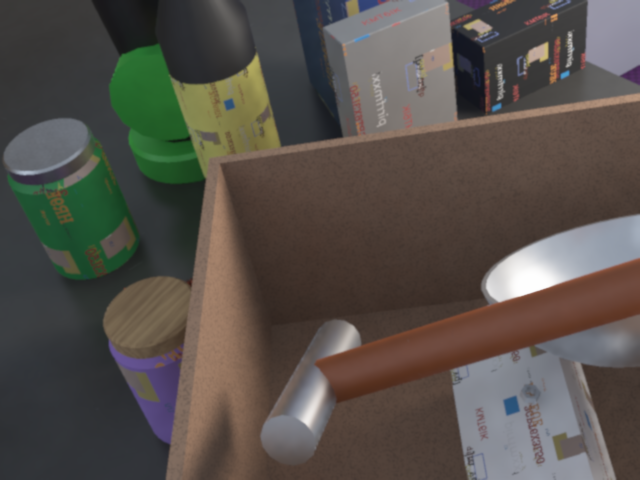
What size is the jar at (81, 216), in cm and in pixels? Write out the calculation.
Real size ≈ 14.2 cm
Edge pixels: (36, 125), (109, 273)
Apparent size = √((109 - 36)² + (273 - 125)²) = 165 px
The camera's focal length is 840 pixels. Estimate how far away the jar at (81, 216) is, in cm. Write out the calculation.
Depth = focal length × real size / apparent size = 840 × 14.2 / 165 = 72.3 cm
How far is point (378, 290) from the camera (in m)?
0.65
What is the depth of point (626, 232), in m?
0.54
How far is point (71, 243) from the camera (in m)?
0.72
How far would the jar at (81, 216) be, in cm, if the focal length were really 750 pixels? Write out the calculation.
Depth = focal length × real size / apparent size = 750 × 14.2 / 165 = 64.5 cm
